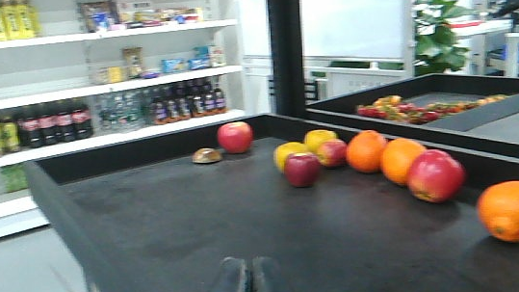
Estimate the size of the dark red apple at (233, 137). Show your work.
Physical size ≈ 9.5 cm
Edges: (218, 137), (252, 137)
Apparent size = 252 - 218 = 34 px
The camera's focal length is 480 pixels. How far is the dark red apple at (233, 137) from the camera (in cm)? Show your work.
Depth = focal length · physical size / apparent size = 480 · 9.5 / 34 = 134.1 cm
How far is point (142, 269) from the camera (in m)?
0.732
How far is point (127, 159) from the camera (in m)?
1.266
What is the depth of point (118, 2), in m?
2.925
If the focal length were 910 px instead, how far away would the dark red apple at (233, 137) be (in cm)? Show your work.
Depth = focal length · physical size / apparent size = 910 · 9.5 / 34 = 254.3 cm
